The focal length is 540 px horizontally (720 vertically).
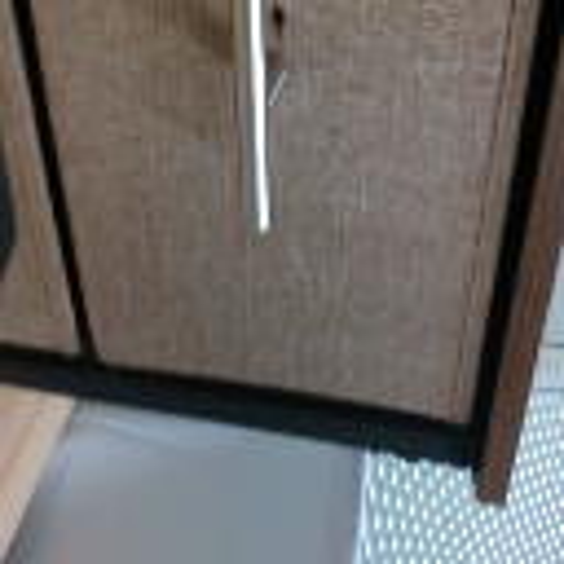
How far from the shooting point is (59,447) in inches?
28.56

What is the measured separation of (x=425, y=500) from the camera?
94.4 cm

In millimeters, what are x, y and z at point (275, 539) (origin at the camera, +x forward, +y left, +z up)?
(779, 10, -277)

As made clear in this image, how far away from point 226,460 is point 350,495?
18.8 cm

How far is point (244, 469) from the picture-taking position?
2.693 ft

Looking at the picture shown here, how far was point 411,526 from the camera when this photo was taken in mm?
936

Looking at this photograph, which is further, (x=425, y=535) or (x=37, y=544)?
(x=425, y=535)

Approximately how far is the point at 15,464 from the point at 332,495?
0.424m

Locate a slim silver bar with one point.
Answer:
[262,138]

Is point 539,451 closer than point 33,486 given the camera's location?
No

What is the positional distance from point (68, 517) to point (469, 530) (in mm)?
641

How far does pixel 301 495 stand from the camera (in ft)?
2.634

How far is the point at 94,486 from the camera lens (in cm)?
80.8

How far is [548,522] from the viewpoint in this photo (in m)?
0.941

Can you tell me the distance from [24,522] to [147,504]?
187 millimetres

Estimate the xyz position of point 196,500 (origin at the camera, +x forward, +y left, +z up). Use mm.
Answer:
(804, 127, -242)

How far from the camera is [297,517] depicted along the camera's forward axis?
79.0 centimetres

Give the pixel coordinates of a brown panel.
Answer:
(288, 244)
